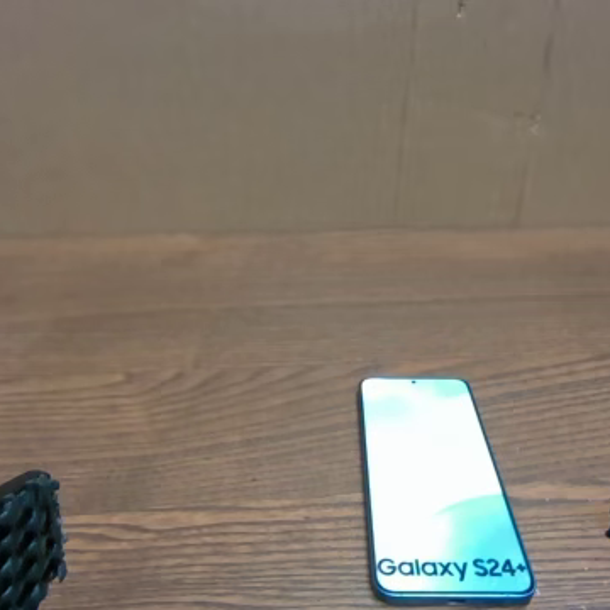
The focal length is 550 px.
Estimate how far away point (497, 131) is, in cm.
58.8
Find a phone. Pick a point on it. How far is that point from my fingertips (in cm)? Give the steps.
Where the fingertips would meet: at (319, 500), depth ~ 9.5 cm
Phone: at (446, 544), depth ~ 26.8 cm
Forward = object depth - fingertip depth = 26.8 - 9.5 = 17.3 cm
Right of the fingertips ~ 6.0 cm
Down from the fingertips ~ 8.3 cm
Straight-line distance = sqrt(forward**2 + right**2 + down**2) = sqrt(17.3**2 + 6.0**2 + 8.3**2) = 20.1 cm
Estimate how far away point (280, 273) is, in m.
0.525
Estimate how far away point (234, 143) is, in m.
0.566
